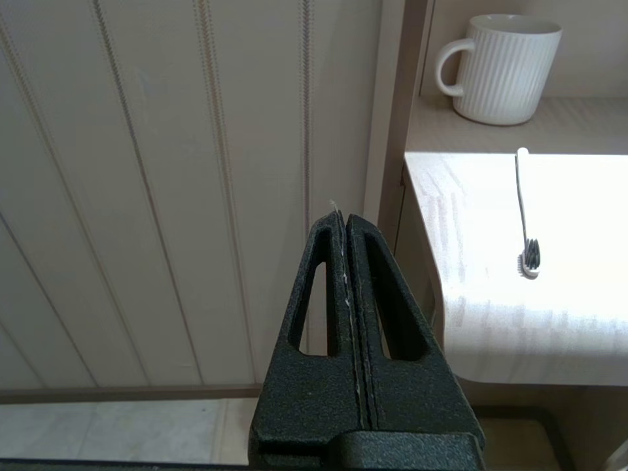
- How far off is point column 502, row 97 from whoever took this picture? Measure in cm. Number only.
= 45.6
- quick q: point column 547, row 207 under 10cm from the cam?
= nope
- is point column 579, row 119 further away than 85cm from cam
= nope
